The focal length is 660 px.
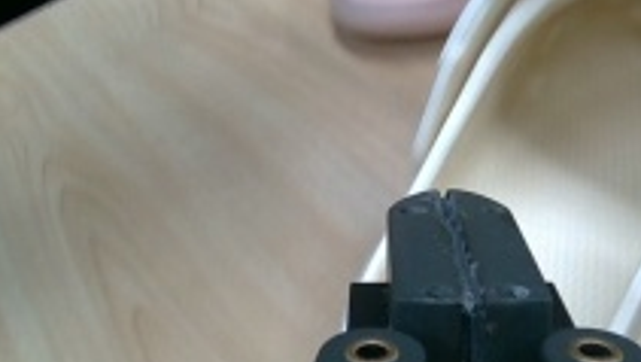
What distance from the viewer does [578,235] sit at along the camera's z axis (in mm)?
190

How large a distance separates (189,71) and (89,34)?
8.8cm

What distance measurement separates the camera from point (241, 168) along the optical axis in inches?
12.11

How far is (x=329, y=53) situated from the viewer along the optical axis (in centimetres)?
35.0

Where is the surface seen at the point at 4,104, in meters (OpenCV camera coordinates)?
(-0.173, -0.042, 0.387)

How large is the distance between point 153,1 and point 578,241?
12.70 inches

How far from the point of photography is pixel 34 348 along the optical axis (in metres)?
0.269

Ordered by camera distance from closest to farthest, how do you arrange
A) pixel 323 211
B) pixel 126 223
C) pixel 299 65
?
pixel 323 211, pixel 126 223, pixel 299 65

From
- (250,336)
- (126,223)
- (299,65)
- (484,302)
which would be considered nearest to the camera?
(484,302)

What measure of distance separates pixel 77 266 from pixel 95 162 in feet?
0.205

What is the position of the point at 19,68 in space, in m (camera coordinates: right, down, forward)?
(-0.174, -0.065, 0.409)

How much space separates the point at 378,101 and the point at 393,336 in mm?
250

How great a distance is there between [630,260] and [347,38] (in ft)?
0.698

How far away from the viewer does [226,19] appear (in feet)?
1.291

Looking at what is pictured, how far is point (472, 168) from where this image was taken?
20.6 cm

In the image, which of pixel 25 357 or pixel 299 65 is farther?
pixel 299 65

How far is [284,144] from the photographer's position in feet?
1.024

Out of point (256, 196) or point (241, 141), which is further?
point (241, 141)

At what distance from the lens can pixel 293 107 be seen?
327 millimetres

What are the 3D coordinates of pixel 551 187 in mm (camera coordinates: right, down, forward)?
(72, 2, 198)

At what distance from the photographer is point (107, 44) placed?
1.325ft

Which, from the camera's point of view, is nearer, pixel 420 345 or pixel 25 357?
pixel 420 345

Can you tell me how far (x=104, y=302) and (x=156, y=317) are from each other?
2.6cm
